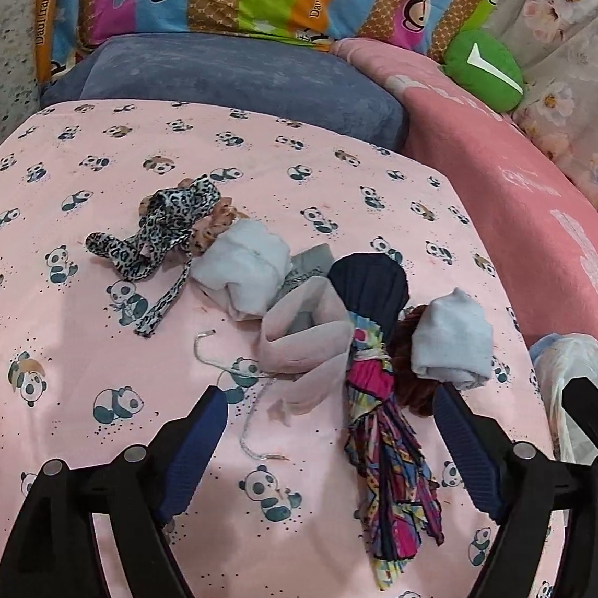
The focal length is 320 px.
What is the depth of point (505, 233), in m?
0.50
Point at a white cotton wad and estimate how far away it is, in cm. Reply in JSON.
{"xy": [244, 268], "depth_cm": 18.8}
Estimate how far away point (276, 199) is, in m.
0.29
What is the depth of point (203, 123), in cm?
32.9
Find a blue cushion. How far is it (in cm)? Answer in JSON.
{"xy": [253, 74], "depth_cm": 49.4}
